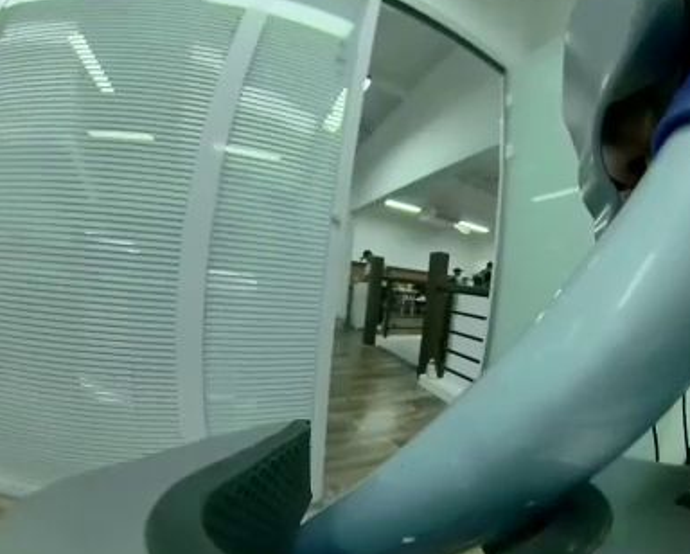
The distance from the camera to point (331,135) is 101.5 centimetres.
Between point (171,378) and point (381,119), the nearer to the camera turns out to be point (171,378).
Comparing how far point (320,466) and point (444,335) are from the camera, the farther is point (444,335).
Point (579,252) appears at a camera distance of 95.3 centimetres.
A string stretched from point (331,135) to point (381,119) would measure 379.3 centimetres.
Between point (171,378) and point (444,335), the distance is 233.7 centimetres.
